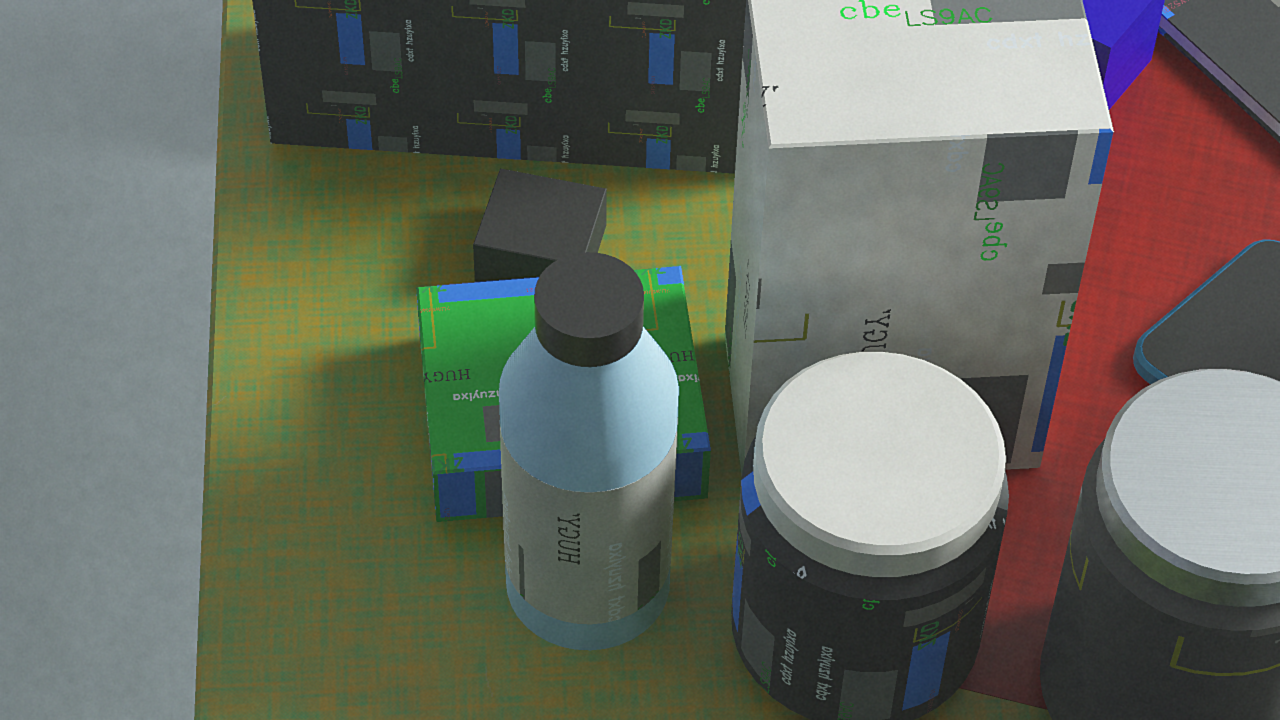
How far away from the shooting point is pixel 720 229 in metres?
0.99

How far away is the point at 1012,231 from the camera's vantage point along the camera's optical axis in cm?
82.9

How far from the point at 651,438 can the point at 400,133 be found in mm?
230

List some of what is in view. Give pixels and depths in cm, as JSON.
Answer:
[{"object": "box", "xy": [914, 196], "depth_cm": 81.4}, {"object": "block", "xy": [536, 225], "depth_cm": 95.9}]

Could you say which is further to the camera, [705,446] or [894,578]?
[705,446]

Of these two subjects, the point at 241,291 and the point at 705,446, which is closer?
the point at 705,446

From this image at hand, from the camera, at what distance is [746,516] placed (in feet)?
2.70

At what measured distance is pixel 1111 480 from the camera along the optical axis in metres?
0.78

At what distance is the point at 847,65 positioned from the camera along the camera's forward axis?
2.660 feet

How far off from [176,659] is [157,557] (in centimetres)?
7.1

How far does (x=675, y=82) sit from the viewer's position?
0.97 meters

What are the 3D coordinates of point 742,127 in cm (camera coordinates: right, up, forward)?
(3.1, 6.9, 86.2)

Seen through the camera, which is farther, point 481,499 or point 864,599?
point 481,499

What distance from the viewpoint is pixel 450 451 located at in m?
0.89

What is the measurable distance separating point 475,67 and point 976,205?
218 mm

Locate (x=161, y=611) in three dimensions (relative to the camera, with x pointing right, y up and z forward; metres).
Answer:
(-0.275, -0.144, 1.656)

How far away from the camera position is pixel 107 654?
163.7 centimetres

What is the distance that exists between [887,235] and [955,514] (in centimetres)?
8.5
